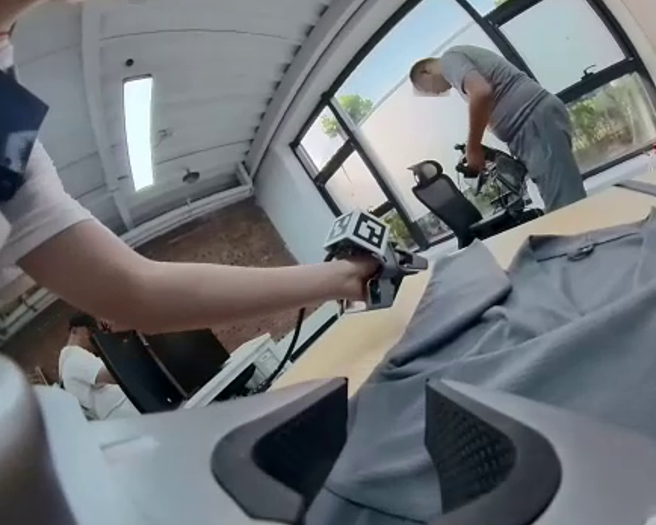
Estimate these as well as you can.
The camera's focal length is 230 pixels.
how far is the point at (319, 96) from the point at (511, 295) in real life
Round it.
My estimate is 115 inches.
Find the depth of the point at (319, 96). Round it.
Looks like 92 inches.
What depth would a depth sensor at the camera report for the point at (553, 85)? Round it.
It's 35 inches away.
Estimate how far from the lens the point at (371, 350) is. Round it.
Close to 15 inches.
Checking: how far is the point at (511, 295) from my camera right now? Round it.
Roughly 8 inches.
